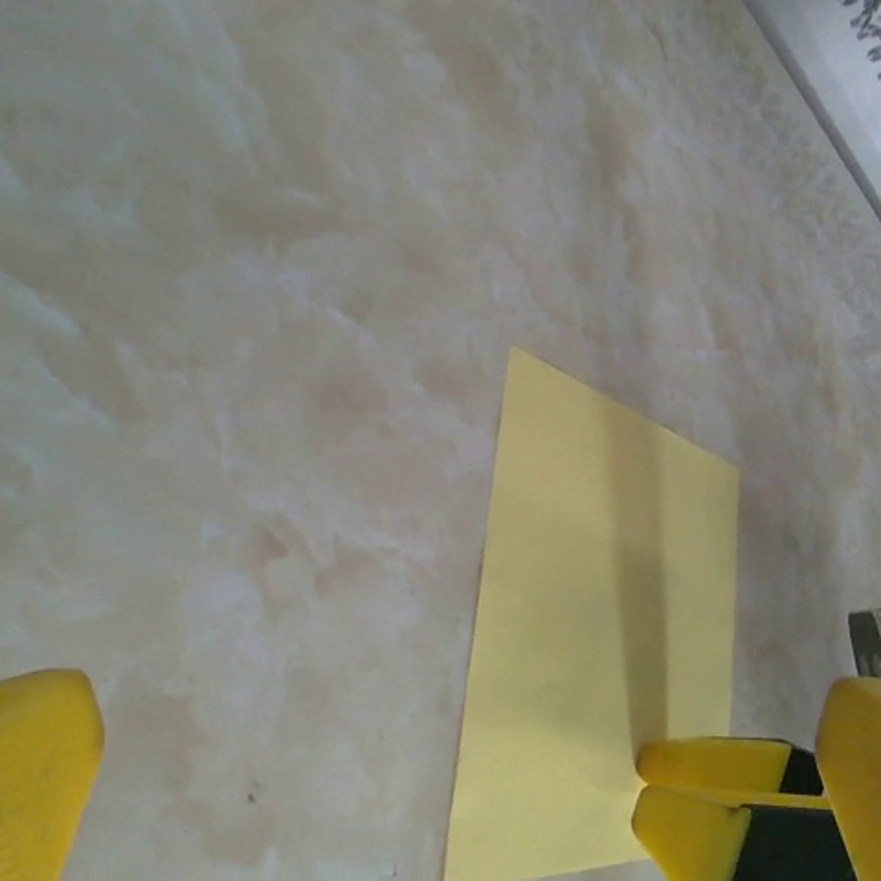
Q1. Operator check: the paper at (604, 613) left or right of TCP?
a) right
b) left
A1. a)

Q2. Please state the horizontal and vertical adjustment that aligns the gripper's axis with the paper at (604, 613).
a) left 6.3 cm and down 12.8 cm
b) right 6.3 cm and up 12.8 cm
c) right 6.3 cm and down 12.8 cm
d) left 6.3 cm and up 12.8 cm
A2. c)

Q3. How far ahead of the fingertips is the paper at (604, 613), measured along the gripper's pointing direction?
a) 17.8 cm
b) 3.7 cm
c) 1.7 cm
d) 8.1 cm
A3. a)

